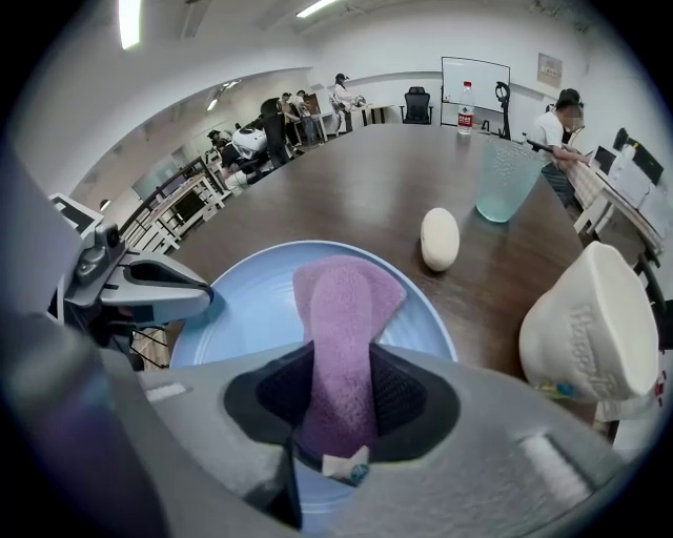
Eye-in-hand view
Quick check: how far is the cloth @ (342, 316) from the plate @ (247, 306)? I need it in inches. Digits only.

4.7

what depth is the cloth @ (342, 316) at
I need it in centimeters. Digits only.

9.8

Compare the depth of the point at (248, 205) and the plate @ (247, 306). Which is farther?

point at (248, 205)

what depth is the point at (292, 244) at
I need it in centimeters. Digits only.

15.9

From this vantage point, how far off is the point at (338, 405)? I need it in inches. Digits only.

3.1

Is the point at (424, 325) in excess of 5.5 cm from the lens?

yes

